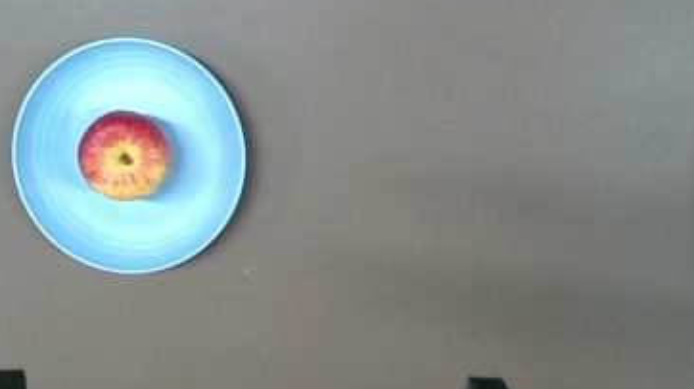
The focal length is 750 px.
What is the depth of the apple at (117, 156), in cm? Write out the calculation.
Actual span ≈ 6.9 cm
Edges: (79, 156), (169, 156)
Span in the image = 169 − 79 = 90 px
Depth = focal length × actual span ÷ span in the image = 750 × 6.9 ÷ 90 = 57.5 cm
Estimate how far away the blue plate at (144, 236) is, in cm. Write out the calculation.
Actual span ≈ 19.8 cm
Edges: (128, 39), (128, 273)
Span in the image = 273 − 39 = 234 px
Depth = focal length × actual span ÷ span in the image = 750 × 19.8 ÷ 234 = 63.5 cm
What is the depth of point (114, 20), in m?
0.639
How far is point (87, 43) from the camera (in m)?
0.644
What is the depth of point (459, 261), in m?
0.639
